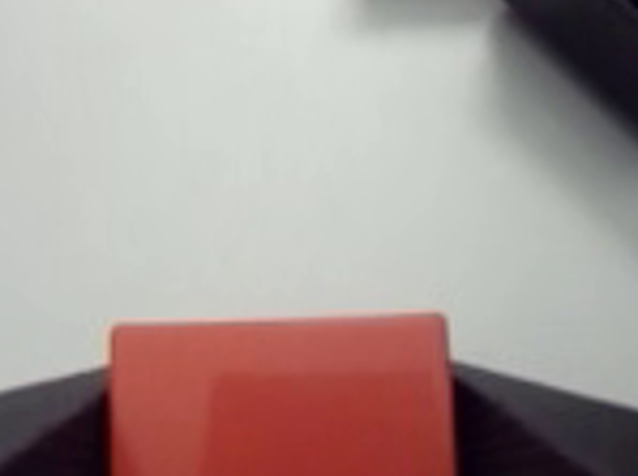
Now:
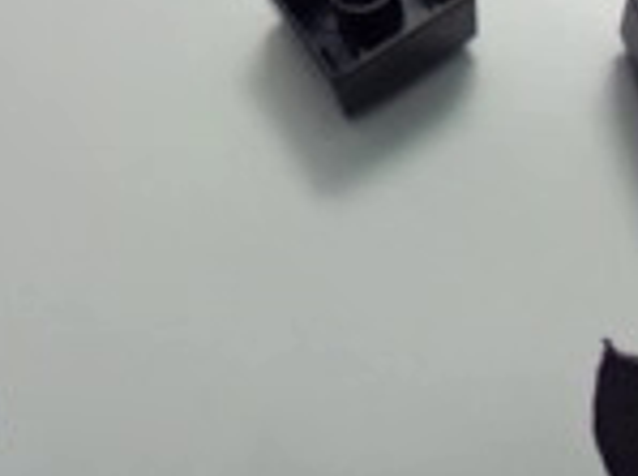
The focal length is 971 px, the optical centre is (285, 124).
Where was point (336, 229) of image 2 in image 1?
out of view
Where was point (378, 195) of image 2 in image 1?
out of view
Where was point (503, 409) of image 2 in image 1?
out of view
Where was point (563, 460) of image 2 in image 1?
out of view
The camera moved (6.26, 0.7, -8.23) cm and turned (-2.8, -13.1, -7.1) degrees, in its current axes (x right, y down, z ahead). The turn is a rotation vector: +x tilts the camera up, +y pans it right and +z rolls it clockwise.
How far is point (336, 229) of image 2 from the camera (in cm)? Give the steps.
Match in image 1: out of view, so can't triangulate
Depth ~ 18.8 cm
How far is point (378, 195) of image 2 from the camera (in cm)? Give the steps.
Match in image 1: out of view, so can't triangulate
Depth ~ 18.8 cm
